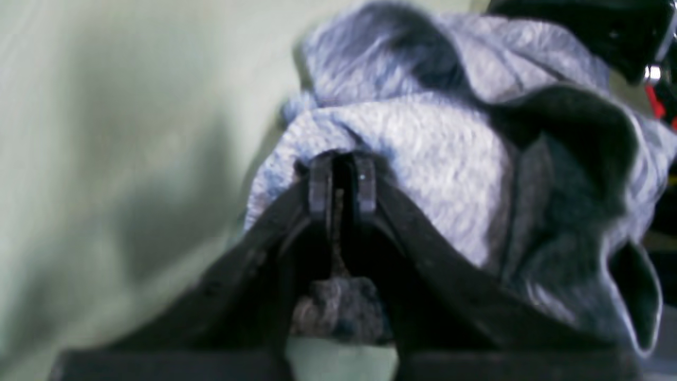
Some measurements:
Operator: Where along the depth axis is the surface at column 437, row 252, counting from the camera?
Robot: around 6.8 cm
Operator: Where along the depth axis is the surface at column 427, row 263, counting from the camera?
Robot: around 6.5 cm
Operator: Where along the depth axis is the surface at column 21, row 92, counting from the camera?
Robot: around 7.6 cm
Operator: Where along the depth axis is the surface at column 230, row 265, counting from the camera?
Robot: around 6.7 cm
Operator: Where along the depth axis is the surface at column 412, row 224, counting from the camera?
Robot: around 7.8 cm
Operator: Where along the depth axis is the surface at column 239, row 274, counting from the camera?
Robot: around 6.5 cm
